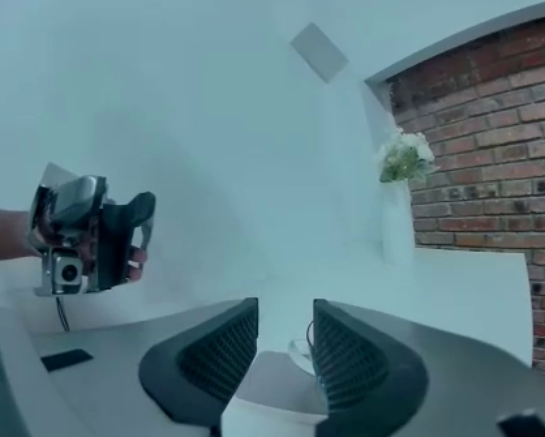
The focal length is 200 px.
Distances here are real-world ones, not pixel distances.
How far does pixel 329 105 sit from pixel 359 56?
0.23 m

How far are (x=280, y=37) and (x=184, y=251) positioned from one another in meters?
0.84

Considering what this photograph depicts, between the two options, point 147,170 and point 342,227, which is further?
point 342,227

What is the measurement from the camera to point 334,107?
0.68m

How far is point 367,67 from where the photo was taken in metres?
0.56

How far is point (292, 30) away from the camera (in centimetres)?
56.0

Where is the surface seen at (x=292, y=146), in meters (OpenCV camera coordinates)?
(0.067, -0.242, 0.633)

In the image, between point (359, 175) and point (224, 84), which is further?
point (359, 175)

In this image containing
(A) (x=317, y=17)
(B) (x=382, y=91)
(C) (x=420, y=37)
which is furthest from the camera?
(B) (x=382, y=91)

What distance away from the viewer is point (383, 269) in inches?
19.17

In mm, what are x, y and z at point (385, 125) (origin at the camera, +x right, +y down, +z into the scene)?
(438, -356, 642)

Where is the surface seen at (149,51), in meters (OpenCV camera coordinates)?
(-0.368, -0.466, 0.402)

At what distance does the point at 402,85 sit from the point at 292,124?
0.48 m

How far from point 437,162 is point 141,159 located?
94.3 cm

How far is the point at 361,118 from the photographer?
0.61 metres

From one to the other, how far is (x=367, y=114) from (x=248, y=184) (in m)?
0.49

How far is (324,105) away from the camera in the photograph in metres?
0.69

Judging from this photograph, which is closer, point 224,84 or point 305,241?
point 224,84

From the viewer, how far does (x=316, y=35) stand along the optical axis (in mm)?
526

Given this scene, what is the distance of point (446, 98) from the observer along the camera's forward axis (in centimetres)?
45.6

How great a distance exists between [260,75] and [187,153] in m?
0.37

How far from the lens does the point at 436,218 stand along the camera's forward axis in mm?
618

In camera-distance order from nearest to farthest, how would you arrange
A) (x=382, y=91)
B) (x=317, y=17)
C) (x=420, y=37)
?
(x=420, y=37) → (x=317, y=17) → (x=382, y=91)
